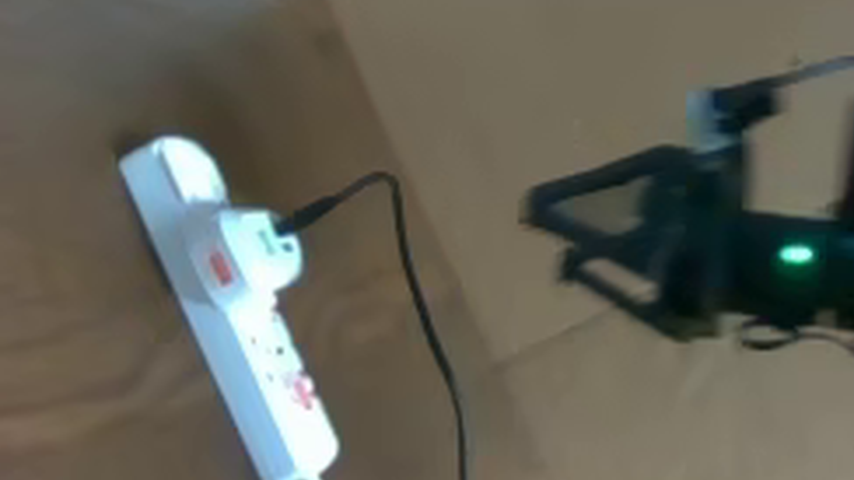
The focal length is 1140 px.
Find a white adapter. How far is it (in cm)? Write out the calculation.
Position in the image: (229, 257)
Edge pixels: (174, 139), (328, 465)
Apparent size = √((328 − 174)² + (465 − 139)²) = 361 px
Real size ≈ 20.5 cm
Depth = focal length × real size / apparent size = 1140 × 20.5 / 361 = 64.7 cm
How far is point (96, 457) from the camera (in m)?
0.515
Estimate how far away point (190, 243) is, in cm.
62.4
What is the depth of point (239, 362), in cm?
62.6
